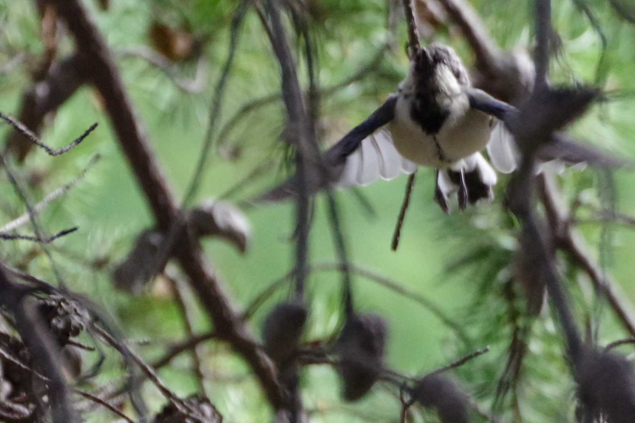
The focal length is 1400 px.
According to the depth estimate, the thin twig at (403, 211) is 22.6 inches from the camera.
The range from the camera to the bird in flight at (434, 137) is 25.3 inches.
